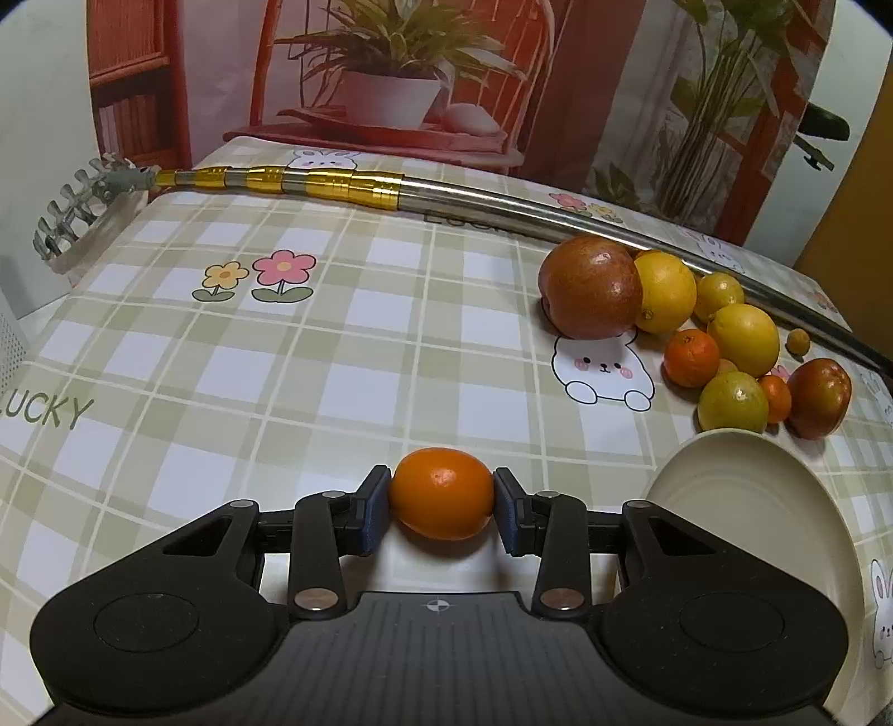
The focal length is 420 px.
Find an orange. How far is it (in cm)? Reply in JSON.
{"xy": [441, 490], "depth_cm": 12.9}
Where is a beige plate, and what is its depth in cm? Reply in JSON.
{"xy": [733, 482], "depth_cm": 18.8}
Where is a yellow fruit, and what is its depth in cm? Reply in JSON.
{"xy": [745, 334], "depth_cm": 22.9}
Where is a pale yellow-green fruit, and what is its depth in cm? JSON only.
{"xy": [733, 399], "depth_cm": 19.5}
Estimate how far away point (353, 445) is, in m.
0.180
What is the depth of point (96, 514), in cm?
13.1
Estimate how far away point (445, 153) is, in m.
0.576
